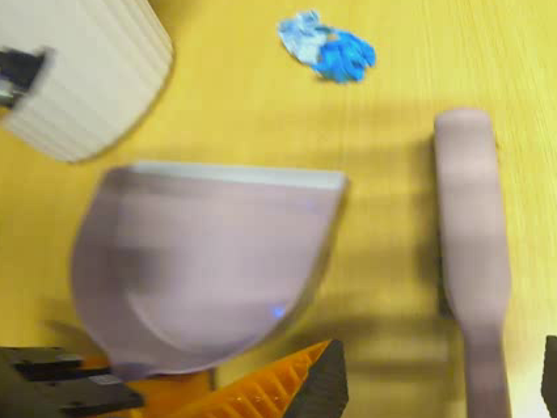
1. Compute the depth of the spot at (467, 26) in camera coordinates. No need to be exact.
29cm
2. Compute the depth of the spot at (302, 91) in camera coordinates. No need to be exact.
32cm
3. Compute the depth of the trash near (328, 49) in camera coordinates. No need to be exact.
30cm
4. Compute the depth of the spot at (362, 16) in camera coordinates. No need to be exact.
34cm
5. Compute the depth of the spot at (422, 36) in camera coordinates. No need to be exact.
30cm
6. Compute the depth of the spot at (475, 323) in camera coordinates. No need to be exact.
16cm
